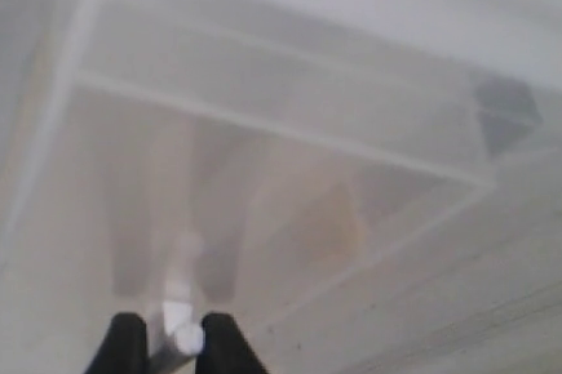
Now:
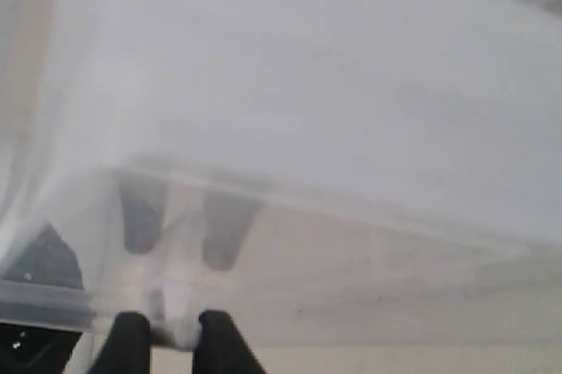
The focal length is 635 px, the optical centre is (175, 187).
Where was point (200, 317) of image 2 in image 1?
on the gripper
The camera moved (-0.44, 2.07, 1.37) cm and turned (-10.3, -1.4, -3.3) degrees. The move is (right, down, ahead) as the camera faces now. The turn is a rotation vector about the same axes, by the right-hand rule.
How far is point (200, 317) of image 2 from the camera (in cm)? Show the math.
In image 1: it moves with the camera, so can't triangulate
Estimated depth ≈ 11.7 cm
